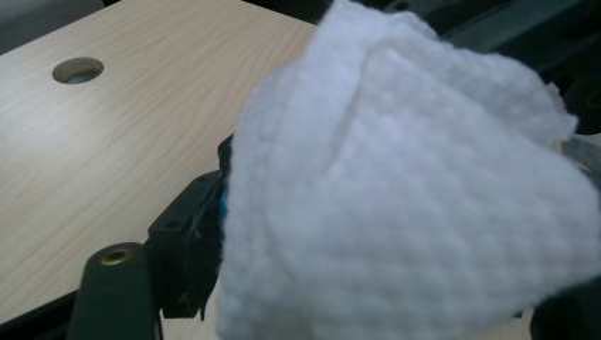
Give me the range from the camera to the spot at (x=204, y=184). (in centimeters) ~10.4 cm.
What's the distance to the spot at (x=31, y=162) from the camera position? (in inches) ~10.2 in.
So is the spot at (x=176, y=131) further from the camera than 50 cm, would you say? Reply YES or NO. NO.
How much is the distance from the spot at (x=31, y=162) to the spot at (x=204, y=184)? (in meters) ~0.250 m.
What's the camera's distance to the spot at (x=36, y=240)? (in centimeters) ~22.0 cm.
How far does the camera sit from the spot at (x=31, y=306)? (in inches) ~7.7 in.
